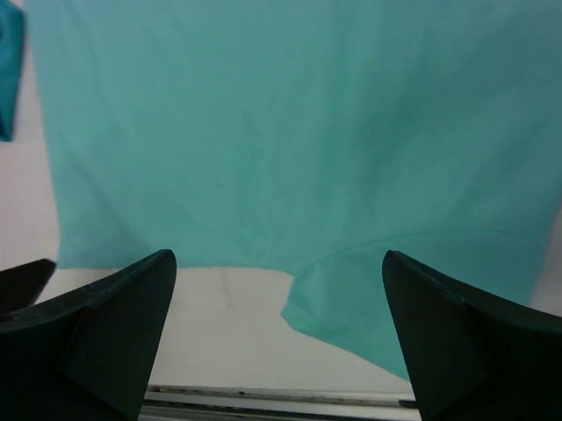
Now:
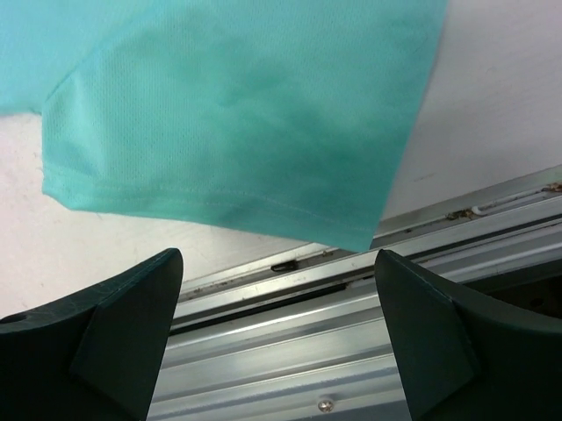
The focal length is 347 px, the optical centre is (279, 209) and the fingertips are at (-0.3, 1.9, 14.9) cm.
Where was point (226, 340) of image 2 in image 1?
out of view
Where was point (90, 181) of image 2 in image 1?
[309, 318]
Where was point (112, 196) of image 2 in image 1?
[318, 328]
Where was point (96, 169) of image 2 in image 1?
[314, 313]
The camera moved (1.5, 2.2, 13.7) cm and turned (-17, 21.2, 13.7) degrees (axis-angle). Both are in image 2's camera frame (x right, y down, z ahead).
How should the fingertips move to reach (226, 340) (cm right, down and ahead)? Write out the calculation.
Match in image 1: out of view, so can't triangulate
Depth ≈ 21.5 cm
Right of the camera = (x - centre x) · depth / focal length = (226 - 279) · 21.5 / 347 = -3.3 cm
Down from the camera = (y - centre y) · depth / focal length = (340 - 209) · 21.5 / 347 = 8.1 cm
From the fingertips = (right, down, depth) - fingertips = (-3.3, 8.1, 21.5) - (-0.3, 1.9, 14.9) = (-3.0, 6.2, 6.6) cm
Between the fingers? no
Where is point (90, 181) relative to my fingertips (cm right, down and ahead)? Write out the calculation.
Match in image 1: (309, 318)
Lens distortion: small
Without the rotation = (309, 318) rotated by (17, -21.2, -13.7) degrees = (192, 218)
Parallax in x = 192 - 90 = 102 px
Pixels from centre = 192 - 279 = -87 px
Depth = (focal length · move right - pixels from centre · move ahead) / parallax = (347 · 1.5 - (-87) · 13.7) / 102 = (520.5 - (-1191.9)) / 102 = 1712.4 / 102 = 16.8 cm
Right of the camera = (x - centre x) · depth / focal length = (90 - 279) · 16.8 / 347 = -9.2 cm
Down from the camera = (y - centre y) · depth / focal length = (181 - 209) · 16.8 / 347 = -1.4 cm
From the fingertips = (right, down, depth) - fingertips = (-9.2, -1.4, 16.8) - (-0.3, 1.9, 14.9) = (-8.9, -3.3, 1.9) cm
Between the fingers? no
